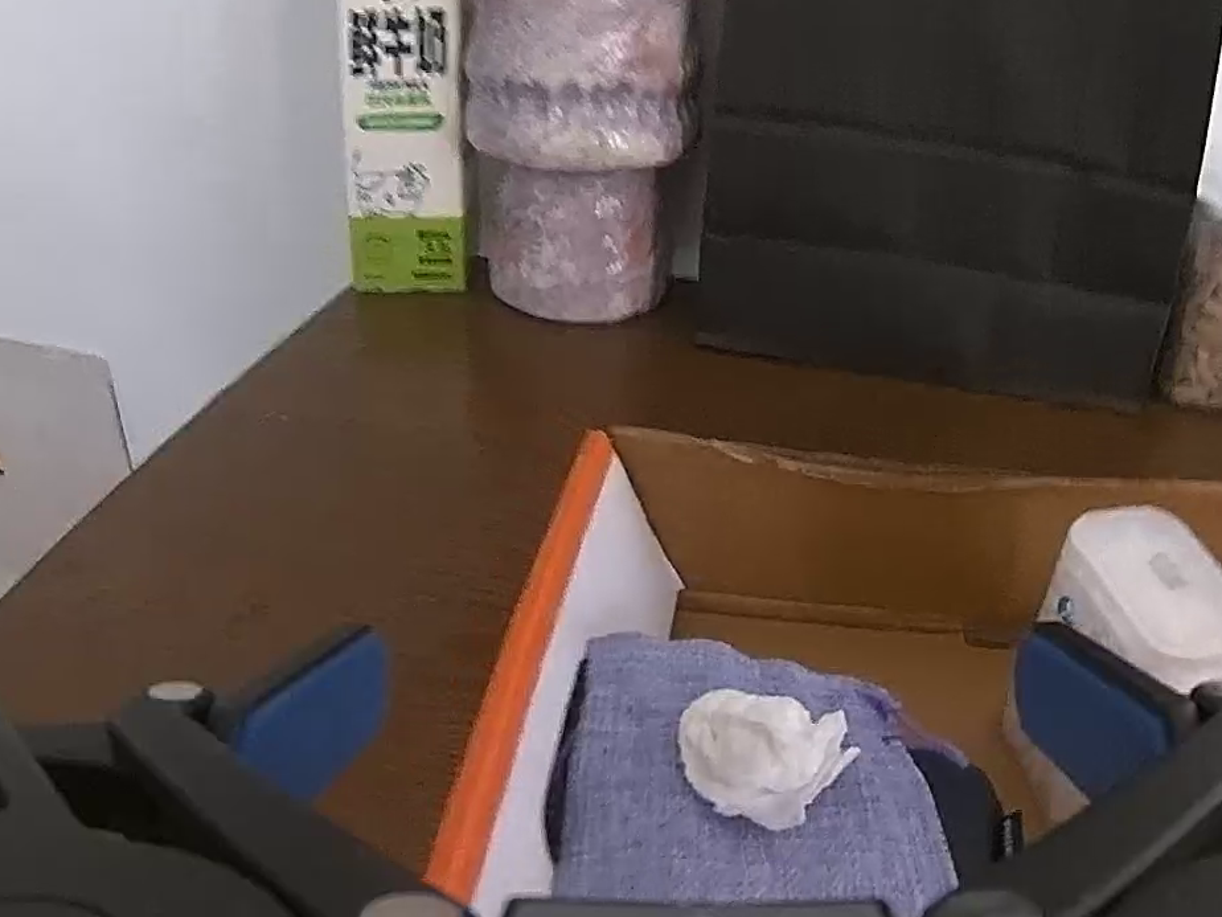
* **estimated width of the white tissue at [761, 760]:** 39 mm
* **direct distance the white tissue at [761, 760]–the purple knitted cloth at [635, 836]:** 35 mm
